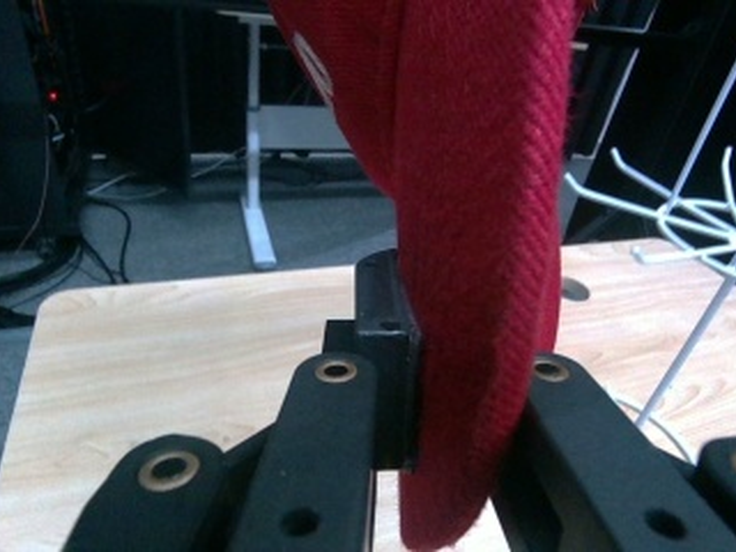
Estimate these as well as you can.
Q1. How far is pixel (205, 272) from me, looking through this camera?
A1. around 143.7 centimetres

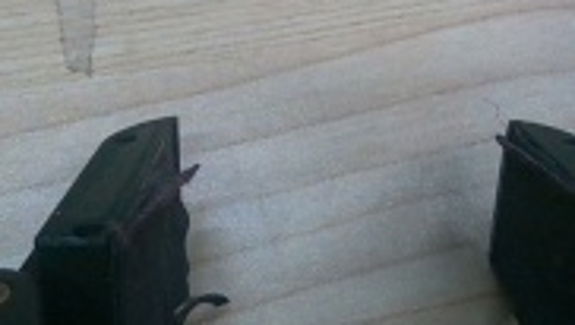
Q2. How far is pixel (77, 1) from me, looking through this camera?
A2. around 12.8 centimetres

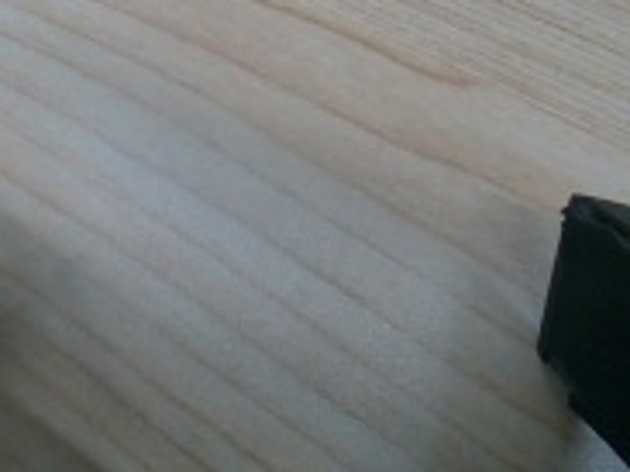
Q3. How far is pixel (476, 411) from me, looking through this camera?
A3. around 11.2 centimetres

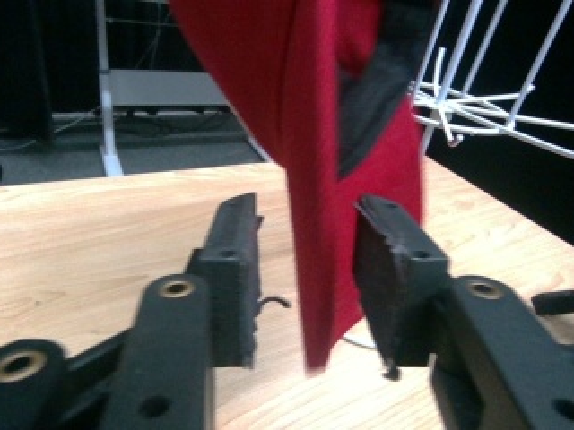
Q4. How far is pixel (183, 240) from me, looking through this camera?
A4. around 41.8 centimetres

